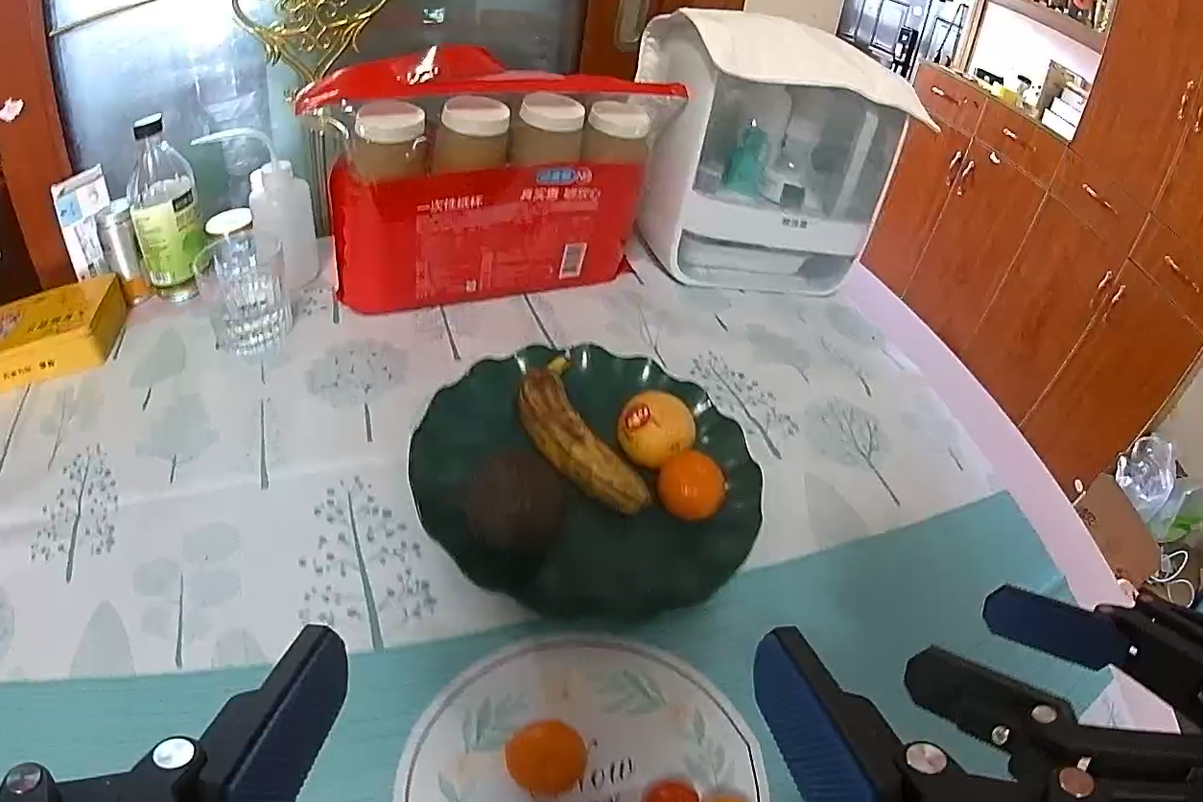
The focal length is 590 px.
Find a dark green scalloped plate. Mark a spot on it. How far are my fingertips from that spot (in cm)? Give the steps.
Where the fingertips would meet: pixel (541, 631), depth ≈ 13.1 cm
Dark green scalloped plate: pixel (607, 565), depth ≈ 36.8 cm
Forward = object depth − fingertip depth = 36.8 − 13.1 = 23.7 cm
Right of the fingertips ≈ 4.1 cm
Down from the fingertips ≈ 2.1 cm
Distance = √(forward² + right² + down²) = √(23.7² + 4.1² + 2.1²) = 24.1 cm
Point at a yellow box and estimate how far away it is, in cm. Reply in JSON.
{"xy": [58, 331], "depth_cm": 40.8}
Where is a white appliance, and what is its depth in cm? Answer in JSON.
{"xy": [763, 193], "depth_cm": 52.2}
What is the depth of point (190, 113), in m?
0.467
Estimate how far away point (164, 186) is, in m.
0.440
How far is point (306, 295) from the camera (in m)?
0.534
